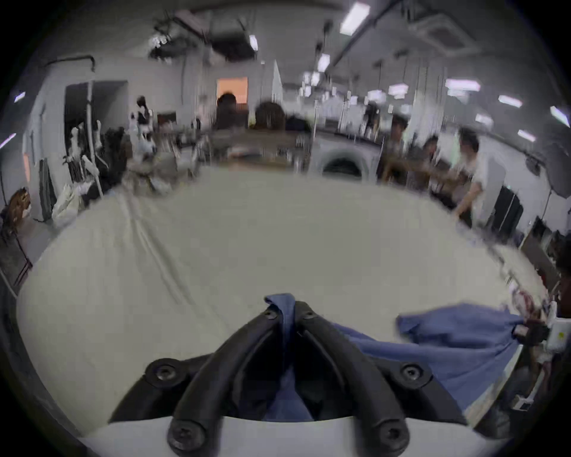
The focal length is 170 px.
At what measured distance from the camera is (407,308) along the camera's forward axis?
0.260 metres

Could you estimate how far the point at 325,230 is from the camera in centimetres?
45.6

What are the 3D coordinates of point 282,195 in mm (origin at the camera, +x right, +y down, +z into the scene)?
(-11, -127, 623)

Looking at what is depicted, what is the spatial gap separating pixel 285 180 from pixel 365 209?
0.392 metres

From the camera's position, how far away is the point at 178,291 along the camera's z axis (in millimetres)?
243

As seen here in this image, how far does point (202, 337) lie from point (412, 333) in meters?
0.349

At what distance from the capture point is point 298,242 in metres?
0.397

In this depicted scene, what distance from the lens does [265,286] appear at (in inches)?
11.27

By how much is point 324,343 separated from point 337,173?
142.1 cm

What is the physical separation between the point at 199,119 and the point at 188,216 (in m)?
3.565

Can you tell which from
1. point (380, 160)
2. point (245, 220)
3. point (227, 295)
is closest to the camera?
point (227, 295)

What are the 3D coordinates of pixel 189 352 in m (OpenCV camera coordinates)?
(-0.133, 0.170, 0.169)

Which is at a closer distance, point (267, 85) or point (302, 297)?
point (302, 297)

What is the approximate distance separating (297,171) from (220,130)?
74.6cm

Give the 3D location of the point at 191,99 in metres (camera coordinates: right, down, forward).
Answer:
(-3.027, -4.185, 3.862)

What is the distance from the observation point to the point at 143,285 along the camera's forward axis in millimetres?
230

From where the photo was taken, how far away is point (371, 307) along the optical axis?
0.871 feet

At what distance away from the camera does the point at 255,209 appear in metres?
0.502

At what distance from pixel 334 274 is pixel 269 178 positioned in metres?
0.596

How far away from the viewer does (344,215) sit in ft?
1.798

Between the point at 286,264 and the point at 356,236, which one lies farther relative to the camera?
the point at 356,236

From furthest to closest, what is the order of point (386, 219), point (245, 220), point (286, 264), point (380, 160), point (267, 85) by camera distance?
point (267, 85) > point (380, 160) > point (386, 219) > point (245, 220) > point (286, 264)
